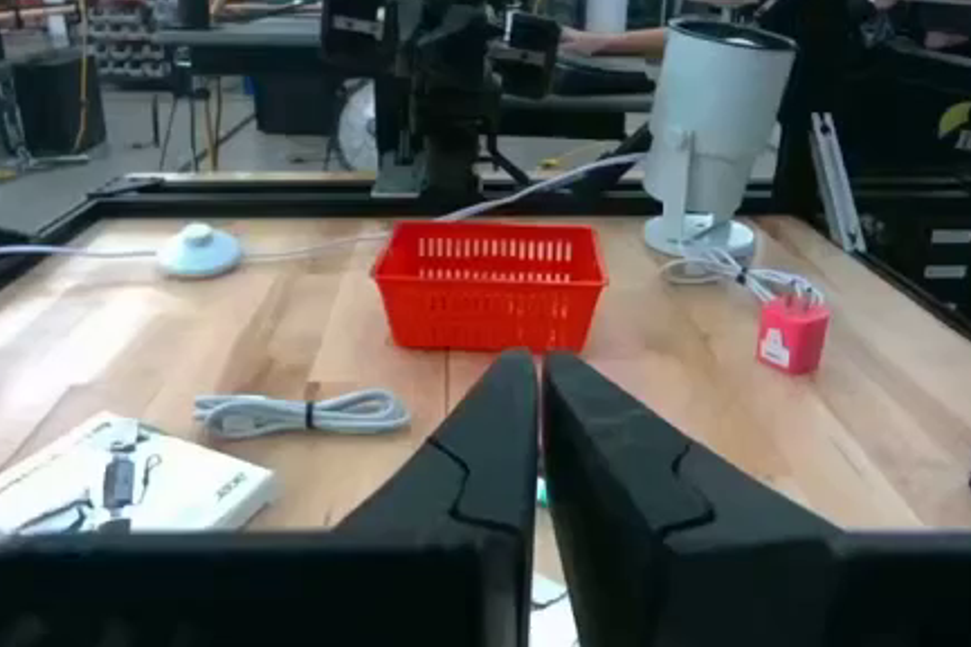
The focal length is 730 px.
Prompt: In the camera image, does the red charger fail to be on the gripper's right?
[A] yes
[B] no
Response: [B]

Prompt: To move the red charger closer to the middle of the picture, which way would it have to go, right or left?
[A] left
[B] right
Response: [A]

